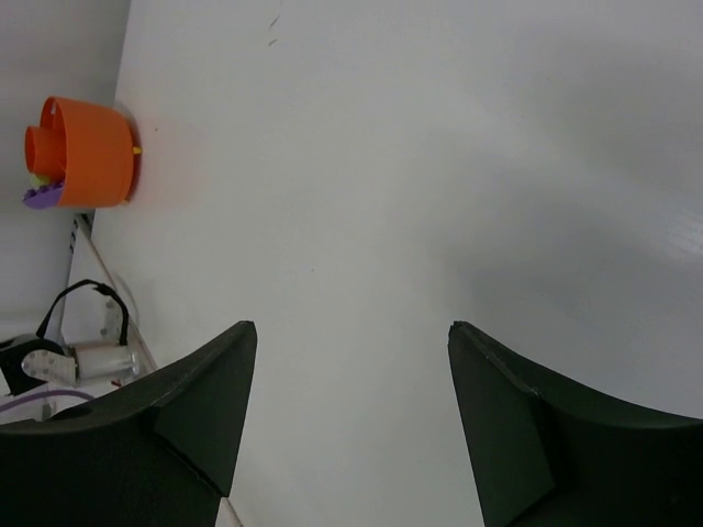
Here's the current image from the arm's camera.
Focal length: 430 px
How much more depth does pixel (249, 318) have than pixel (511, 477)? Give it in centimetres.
36.0
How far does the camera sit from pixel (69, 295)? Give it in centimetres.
87.0
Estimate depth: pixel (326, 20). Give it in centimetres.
35.6
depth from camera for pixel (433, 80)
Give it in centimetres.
29.1
